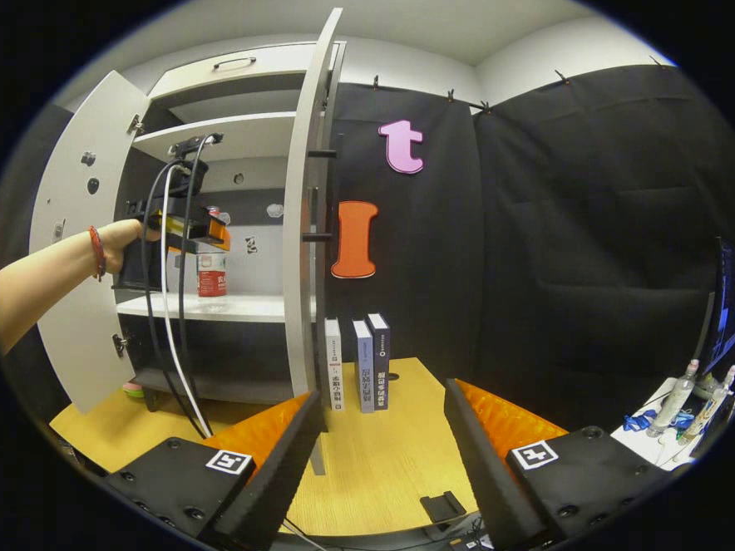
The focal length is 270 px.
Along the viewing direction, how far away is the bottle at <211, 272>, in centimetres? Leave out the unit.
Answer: 41.8
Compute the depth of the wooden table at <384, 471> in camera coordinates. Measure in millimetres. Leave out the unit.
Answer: 387
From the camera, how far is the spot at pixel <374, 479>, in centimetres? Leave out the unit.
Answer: 36.2
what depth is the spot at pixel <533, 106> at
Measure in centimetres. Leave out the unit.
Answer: 69.3
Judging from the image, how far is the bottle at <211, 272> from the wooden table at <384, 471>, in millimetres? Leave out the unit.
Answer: 545
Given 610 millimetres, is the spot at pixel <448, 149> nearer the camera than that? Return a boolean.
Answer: False
